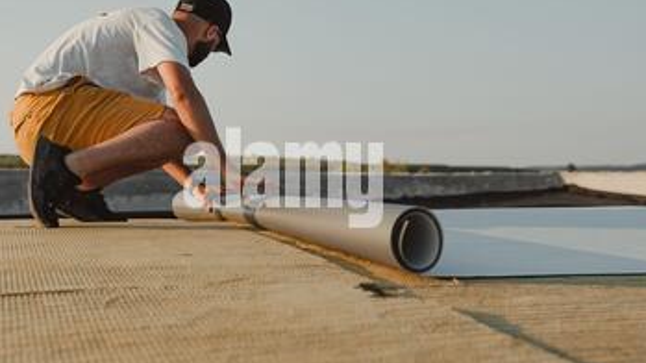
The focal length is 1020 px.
**Question:** I'd like the distance from the camera to the white t-shirt located at (111, 54). (in feet) Round it.
**Answer:** 11ft

**Question:** Tell me how far into the scene the spot at pixel (124, 162) sits, measured from the camera. (in feet) Round it.
**Answer:** 11ft

**Question:** Which of the two, the spot at pixel (393, 250) or the black baseball cap located at (210, 12), is further from the camera?
**Answer:** the black baseball cap located at (210, 12)

**Question:** Judging from the image, how far is the white t-shirt located at (111, 54) from the spot at pixel (152, 56)? (in feet) Round it.
**Answer:** 1ft

**Question:** Tell me the distance from the viewpoint to the spot at pixel (152, 56). (in feet) Round it.
**Answer:** 11ft

